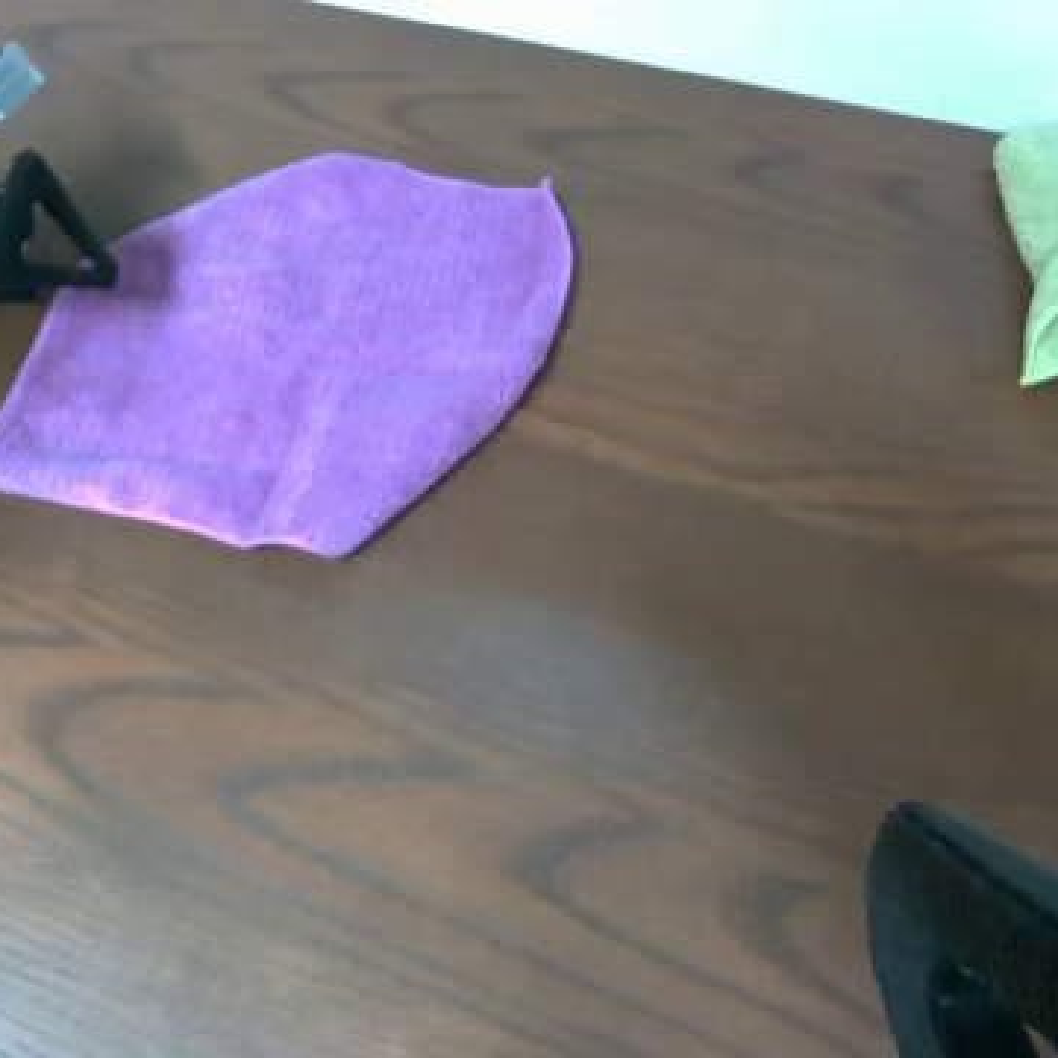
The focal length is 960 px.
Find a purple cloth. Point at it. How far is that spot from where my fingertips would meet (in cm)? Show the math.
Where the fingertips would meet: pixel (395, 874), depth ≈ 9.5 cm
Purple cloth: pixel (260, 392), depth ≈ 53.7 cm
Forward = object depth − fingertip depth = 53.7 − 9.5 = 44.2 cm
Right of the fingertips ≈ -7.7 cm
Down from the fingertips ≈ -10.9 cm
Distance = √(forward² + right² + down²) = √(44.2² + (-7.7)² + (-10.9)²) = 46.2 cm
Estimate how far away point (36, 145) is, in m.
0.651
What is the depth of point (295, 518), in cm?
48.2
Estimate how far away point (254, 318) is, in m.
0.566
